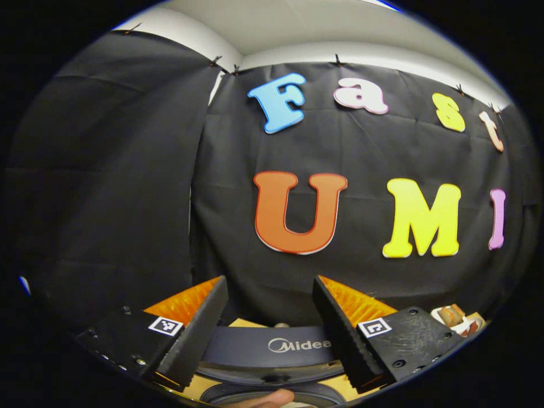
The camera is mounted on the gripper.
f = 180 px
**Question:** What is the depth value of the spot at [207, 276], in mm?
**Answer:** 694 mm

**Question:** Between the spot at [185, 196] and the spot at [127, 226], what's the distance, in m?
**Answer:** 0.274 m

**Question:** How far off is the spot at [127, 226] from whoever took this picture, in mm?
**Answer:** 475 mm

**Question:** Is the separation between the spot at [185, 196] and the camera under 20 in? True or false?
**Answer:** false

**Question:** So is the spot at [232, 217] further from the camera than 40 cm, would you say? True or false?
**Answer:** true

